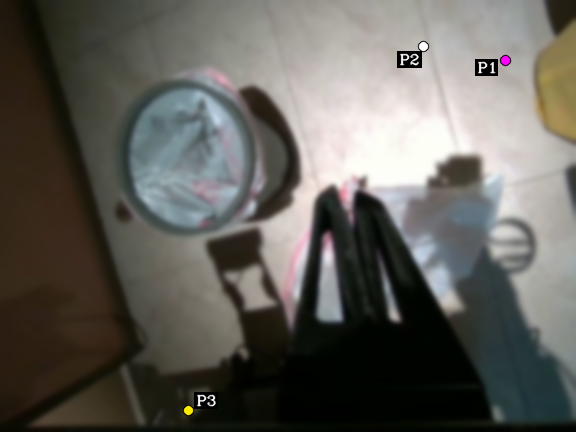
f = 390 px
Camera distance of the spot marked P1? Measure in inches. Approx. 27.7 inches.
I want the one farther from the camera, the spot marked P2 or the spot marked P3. The spot marked P3.
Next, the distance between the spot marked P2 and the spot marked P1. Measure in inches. Approx. 6.2 inches.
